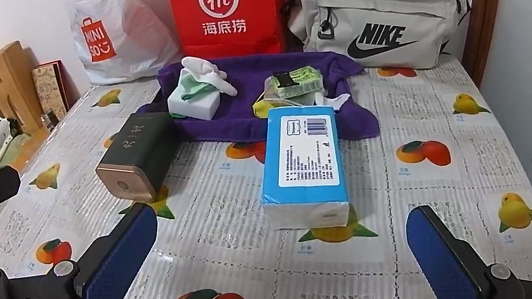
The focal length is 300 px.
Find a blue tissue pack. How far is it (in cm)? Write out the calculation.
Position in the image: (304, 181)
Edge pixels: (265, 168), (342, 166)
Size in pixels = sqrt((342 - 265)**2 + (168 - 166)**2) = 77 px
Actual size ~ 8.5 cm
Depth = focal length * actual size / size in pixels = 300 * 8.5 / 77 = 33.1 cm
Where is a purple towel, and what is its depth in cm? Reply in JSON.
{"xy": [234, 122], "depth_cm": 42.6}
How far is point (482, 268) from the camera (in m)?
0.065
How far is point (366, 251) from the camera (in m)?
0.291
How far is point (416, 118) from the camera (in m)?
0.454
